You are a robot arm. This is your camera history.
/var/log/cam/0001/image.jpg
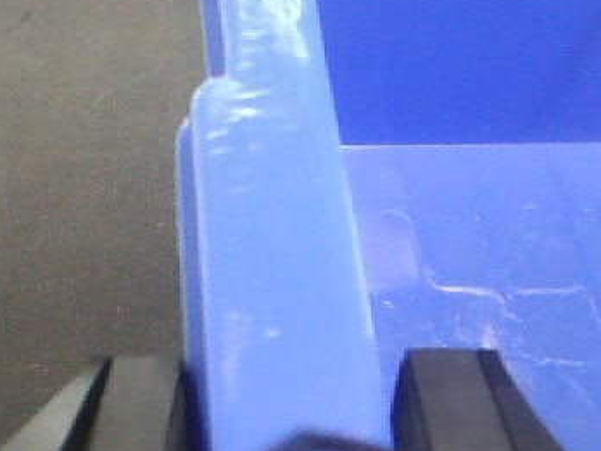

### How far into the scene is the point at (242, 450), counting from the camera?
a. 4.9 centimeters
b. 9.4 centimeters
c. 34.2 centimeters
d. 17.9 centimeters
b

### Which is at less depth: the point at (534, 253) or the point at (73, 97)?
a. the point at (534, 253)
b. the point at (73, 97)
a

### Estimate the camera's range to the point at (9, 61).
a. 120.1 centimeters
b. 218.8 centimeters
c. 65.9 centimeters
c

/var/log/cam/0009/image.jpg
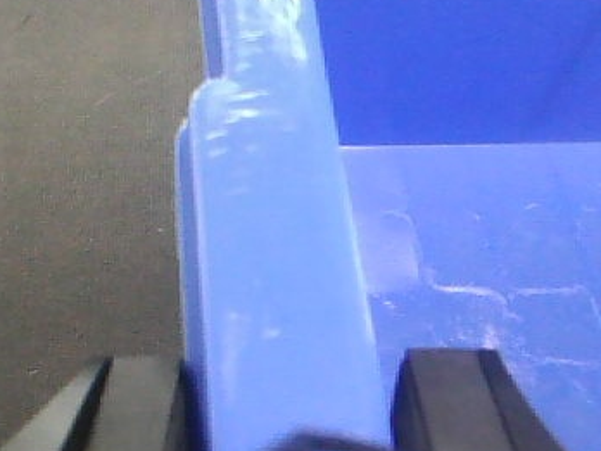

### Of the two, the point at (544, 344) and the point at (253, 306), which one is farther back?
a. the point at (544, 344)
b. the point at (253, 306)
a

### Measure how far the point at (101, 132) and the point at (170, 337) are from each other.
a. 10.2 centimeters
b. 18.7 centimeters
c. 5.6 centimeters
b

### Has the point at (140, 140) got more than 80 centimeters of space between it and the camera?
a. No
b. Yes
a

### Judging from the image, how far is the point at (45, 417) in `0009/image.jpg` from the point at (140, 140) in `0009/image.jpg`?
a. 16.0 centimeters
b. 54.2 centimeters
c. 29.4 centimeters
b

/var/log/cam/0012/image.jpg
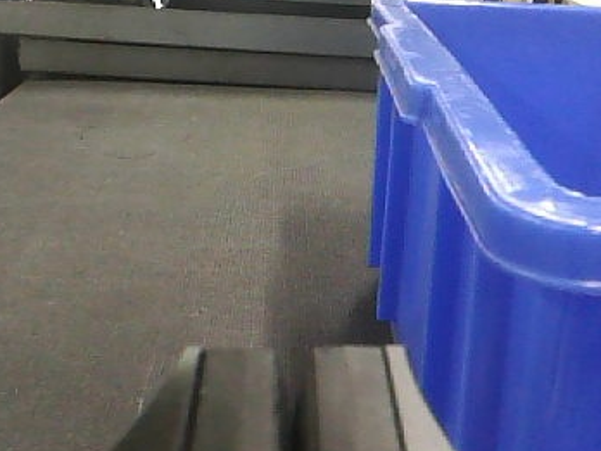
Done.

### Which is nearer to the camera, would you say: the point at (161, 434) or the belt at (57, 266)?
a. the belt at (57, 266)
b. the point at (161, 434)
b

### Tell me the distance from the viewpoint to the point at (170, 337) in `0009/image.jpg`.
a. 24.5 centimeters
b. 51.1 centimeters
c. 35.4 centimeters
b

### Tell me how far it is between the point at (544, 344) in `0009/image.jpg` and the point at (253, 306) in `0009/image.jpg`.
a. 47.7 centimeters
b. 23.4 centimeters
b

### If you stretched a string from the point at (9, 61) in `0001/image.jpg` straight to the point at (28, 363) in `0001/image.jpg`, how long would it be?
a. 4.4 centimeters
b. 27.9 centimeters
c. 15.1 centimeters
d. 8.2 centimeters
b

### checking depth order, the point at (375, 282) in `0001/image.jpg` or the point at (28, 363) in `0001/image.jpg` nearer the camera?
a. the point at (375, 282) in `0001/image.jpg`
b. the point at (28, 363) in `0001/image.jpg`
a

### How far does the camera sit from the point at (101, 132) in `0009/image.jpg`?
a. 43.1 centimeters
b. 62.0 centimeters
b

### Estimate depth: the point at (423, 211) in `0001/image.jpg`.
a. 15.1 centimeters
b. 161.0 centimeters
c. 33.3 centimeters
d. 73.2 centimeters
c

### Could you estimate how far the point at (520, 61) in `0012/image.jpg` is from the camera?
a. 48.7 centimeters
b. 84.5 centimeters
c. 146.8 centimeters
a

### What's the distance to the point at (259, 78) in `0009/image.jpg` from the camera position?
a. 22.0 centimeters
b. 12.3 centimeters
b

